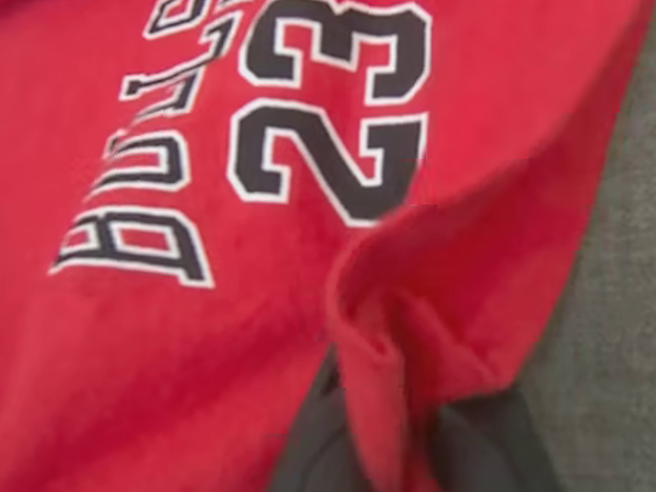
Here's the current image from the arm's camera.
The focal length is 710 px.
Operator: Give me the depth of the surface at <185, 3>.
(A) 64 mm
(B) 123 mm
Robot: B
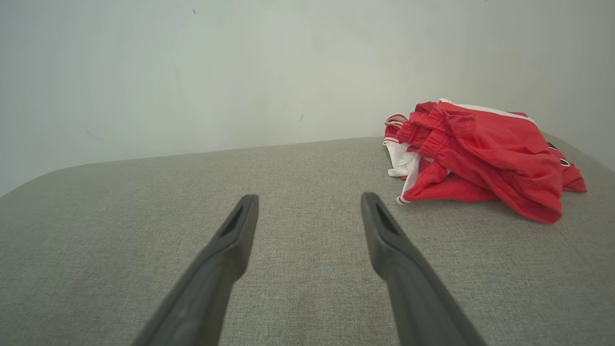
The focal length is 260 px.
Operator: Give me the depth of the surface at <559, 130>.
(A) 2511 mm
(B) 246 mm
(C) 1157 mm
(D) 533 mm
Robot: D
